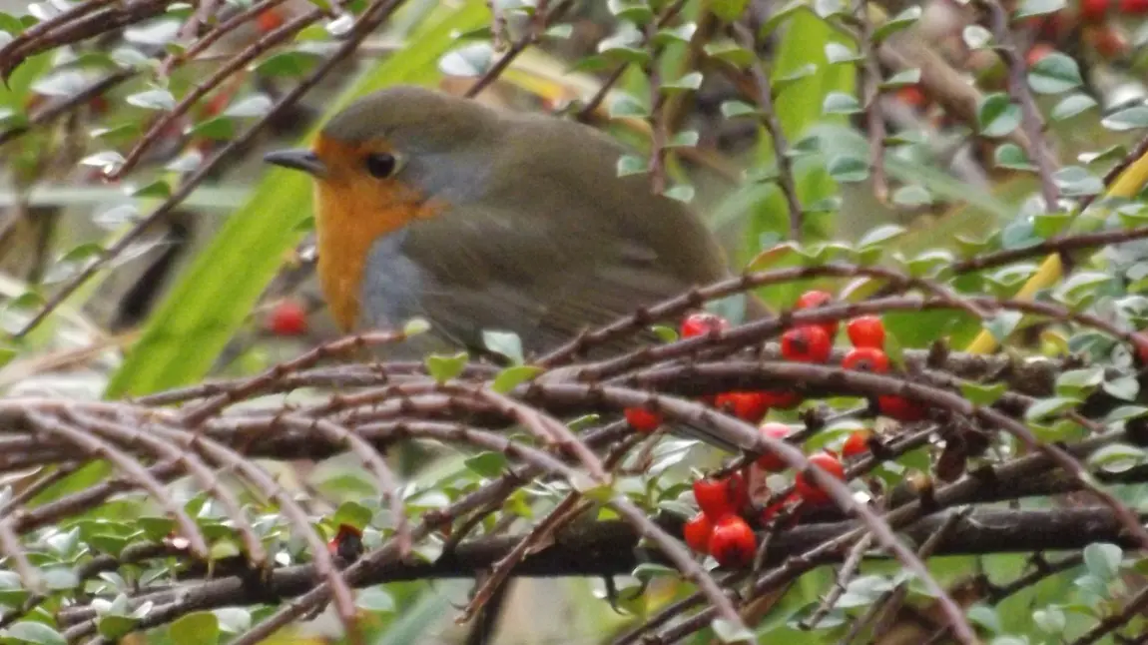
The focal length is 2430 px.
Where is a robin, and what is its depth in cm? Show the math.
Location: (488, 224)
Opposite edges: (268, 159), (760, 304)
Size in pixels = sqrt((760 - 268)**2 + (304 - 159)**2) = 513 px
Actual size ~ 12.7 cm
Distance = focal length * actual size / size in pixels = 2430 * 12.7 / 513 = 60.2 cm
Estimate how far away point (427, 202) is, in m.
0.619
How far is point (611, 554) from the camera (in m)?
0.397
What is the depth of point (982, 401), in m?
0.329
